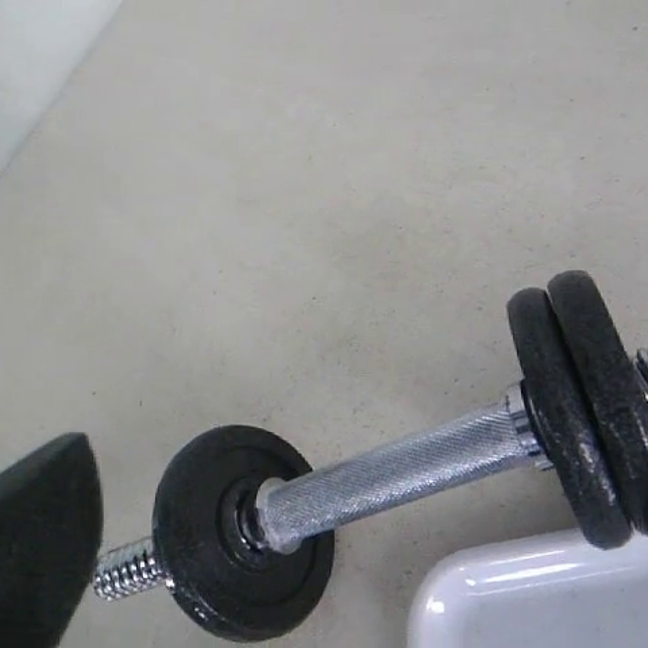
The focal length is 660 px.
### If the jaws kept going straight ahead, would they pass within 2.7 cm of the bar near (x=388, y=473)? Yes or no?
No

### What is the lateral distance, with direction, from the gripper tips to the black plate near (x=608, y=393), in cm? Round it. Number only. Use signs: + is right.
+6

### How far forward of the tool tip is the bar near (x=388, y=473), along the tool axis, in cm? Round it. Number only.
8

### Determine the axial distance between the fingertips and the black plate near (x=608, y=393). (Unit: cm) Round it. Number only.
4

